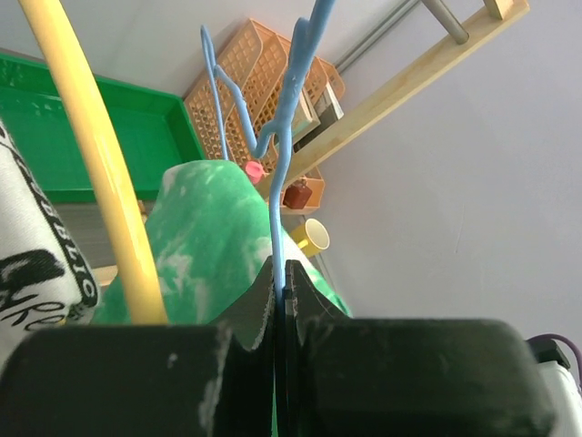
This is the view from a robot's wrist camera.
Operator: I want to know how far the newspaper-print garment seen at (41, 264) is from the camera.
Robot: 15.3 centimetres
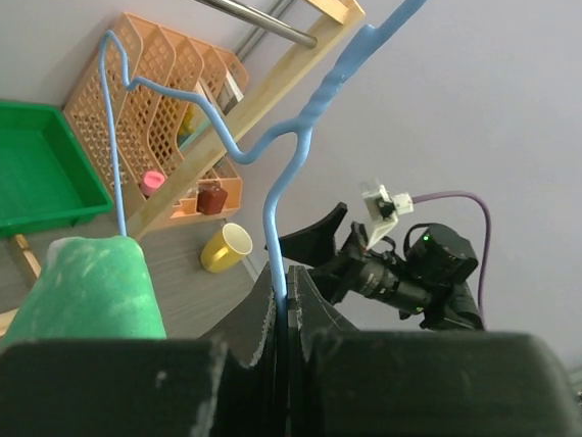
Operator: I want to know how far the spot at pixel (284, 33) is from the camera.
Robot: 30.2 centimetres
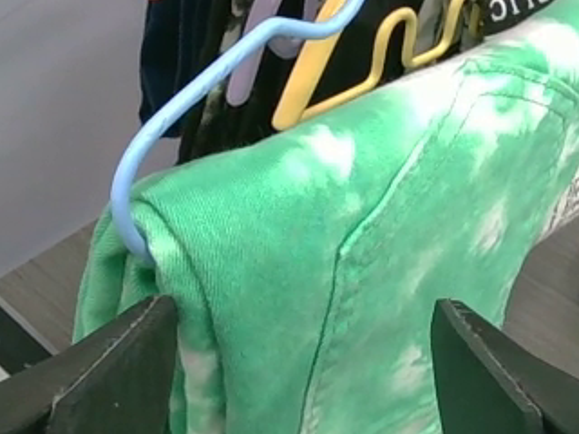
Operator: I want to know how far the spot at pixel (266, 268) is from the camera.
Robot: 16.2 centimetres
